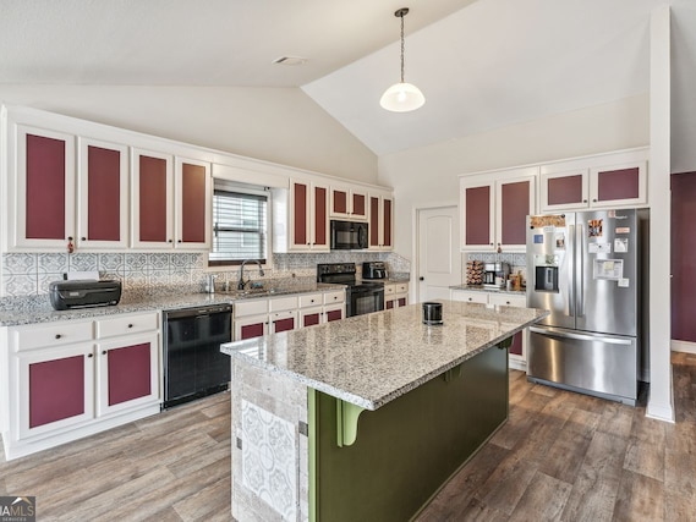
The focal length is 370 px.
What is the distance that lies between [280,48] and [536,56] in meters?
2.47

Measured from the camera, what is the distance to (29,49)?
7.80ft

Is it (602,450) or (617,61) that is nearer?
(602,450)

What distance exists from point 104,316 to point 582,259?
4.06 metres

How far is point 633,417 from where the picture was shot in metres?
3.02

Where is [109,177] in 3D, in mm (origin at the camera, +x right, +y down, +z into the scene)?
(-1902, -664, 2984)

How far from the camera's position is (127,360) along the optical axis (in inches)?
113

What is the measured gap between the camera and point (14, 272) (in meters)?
2.81

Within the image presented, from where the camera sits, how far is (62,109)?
2.98 meters

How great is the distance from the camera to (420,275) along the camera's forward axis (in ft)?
18.6

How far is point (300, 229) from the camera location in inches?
180

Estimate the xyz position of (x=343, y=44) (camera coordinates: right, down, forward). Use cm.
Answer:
(-4, -198, 340)

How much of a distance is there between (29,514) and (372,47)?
4.30 meters

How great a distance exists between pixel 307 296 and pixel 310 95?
2.75m

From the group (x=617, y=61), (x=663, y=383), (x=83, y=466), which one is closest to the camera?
(x=83, y=466)

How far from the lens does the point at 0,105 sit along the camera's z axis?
108 inches

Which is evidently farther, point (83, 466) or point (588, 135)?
point (588, 135)

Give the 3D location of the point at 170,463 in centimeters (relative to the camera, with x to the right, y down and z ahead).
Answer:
(-112, 129, 237)

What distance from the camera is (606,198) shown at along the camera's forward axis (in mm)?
3711

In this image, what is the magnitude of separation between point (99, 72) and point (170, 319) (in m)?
2.02

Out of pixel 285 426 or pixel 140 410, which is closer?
pixel 285 426

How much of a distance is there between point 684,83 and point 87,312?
5552mm

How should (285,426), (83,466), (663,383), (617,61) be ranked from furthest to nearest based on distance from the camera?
(617,61) > (663,383) > (83,466) > (285,426)
